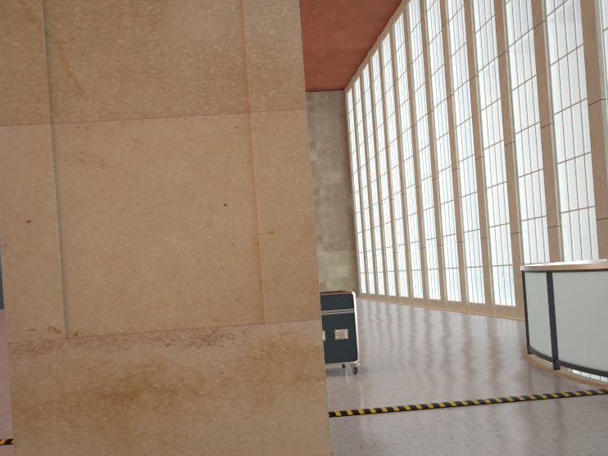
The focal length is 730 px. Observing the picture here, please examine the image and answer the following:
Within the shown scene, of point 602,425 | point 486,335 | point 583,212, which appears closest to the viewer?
point 602,425

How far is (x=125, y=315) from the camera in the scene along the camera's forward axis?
689 centimetres

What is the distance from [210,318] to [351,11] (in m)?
39.8

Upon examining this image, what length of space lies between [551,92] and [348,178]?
3712 centimetres

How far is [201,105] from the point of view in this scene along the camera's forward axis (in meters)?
7.12

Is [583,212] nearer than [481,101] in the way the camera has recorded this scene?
Yes

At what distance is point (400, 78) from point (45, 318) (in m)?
40.4

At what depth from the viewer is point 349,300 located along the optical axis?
13338 mm

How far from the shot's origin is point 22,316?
674cm

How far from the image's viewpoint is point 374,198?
2129 inches

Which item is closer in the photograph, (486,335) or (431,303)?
(486,335)

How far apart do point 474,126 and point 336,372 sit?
70.0 feet

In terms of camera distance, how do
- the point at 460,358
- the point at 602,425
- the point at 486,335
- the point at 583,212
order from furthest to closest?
1. the point at 583,212
2. the point at 486,335
3. the point at 460,358
4. the point at 602,425

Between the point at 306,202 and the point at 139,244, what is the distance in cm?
167

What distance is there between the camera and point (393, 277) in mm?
49515

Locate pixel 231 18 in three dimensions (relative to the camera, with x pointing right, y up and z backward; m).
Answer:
(-0.71, 2.04, -7.21)

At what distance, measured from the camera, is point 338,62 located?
54.5 metres

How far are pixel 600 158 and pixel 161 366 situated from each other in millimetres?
18818

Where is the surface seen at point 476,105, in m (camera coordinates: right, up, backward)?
(7.44, 5.29, -32.20)

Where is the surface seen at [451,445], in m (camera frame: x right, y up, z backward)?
(1.54, -2.29, -7.55)

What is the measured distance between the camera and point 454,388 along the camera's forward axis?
1109 centimetres

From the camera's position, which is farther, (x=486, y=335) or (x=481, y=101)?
(x=481, y=101)

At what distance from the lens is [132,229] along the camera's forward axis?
695 centimetres
